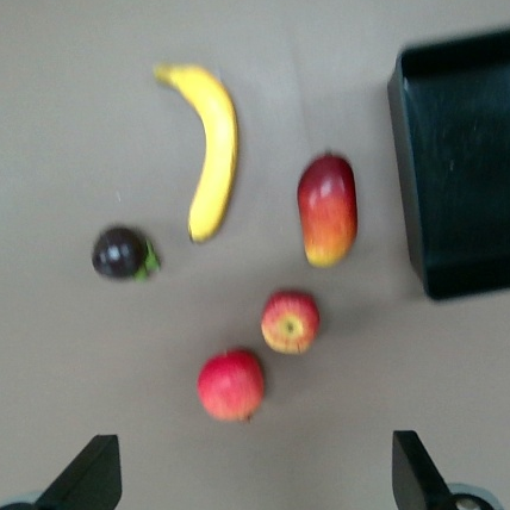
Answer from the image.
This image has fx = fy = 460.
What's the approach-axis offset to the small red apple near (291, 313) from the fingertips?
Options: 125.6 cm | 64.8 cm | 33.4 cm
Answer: 33.4 cm
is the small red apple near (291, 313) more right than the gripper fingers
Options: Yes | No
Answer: Yes
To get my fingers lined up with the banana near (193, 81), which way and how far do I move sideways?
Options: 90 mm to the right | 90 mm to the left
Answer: 90 mm to the left
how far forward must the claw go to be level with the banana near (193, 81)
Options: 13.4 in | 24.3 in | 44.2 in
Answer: 13.4 in
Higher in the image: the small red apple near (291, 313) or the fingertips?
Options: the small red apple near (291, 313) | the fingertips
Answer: the small red apple near (291, 313)
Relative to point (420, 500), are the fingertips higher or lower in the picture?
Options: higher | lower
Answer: higher
